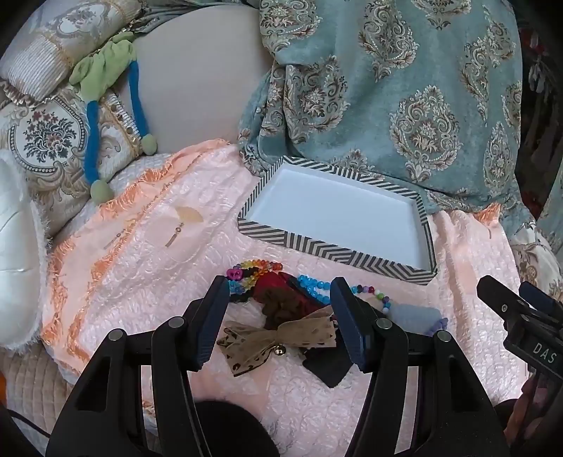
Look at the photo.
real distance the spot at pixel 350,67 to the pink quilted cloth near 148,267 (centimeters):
56.9
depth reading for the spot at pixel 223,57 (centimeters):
44.3
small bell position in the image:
279,351
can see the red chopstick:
0
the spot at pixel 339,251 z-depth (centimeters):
29.9
